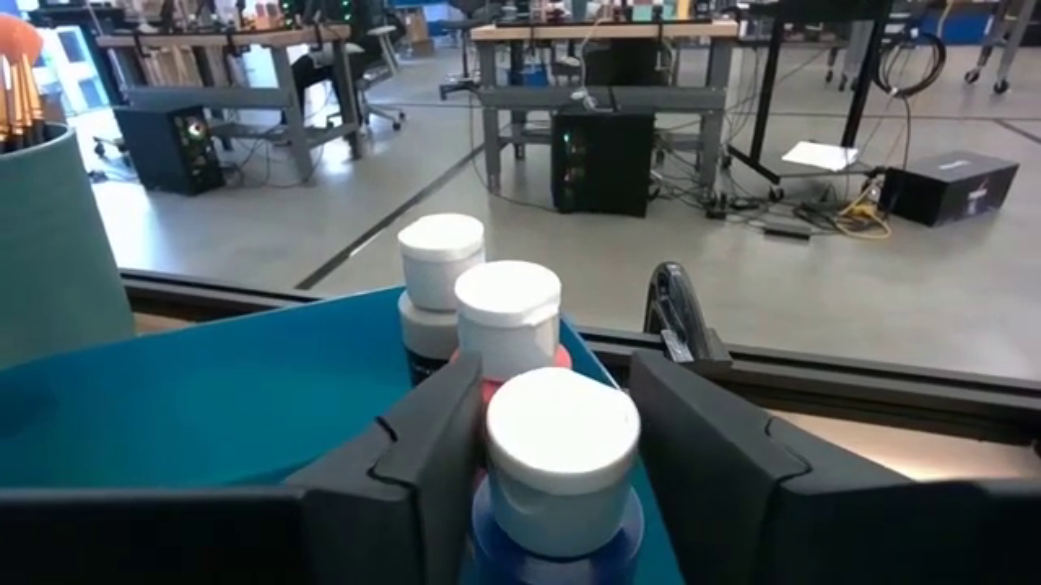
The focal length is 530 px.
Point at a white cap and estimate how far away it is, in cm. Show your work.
Position in the image: (561, 423)
Endpoints: (490, 404), (634, 462)
Size in the image = √((634 - 490)² + (462 - 404)²) = 155 px
True size ≈ 2.5 cm
Distance from the camera = focal length · true size / size in the image = 530 · 2.5 / 155 = 8.5 cm
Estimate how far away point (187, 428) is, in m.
0.196
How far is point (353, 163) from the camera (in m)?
3.470
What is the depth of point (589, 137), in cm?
240.9
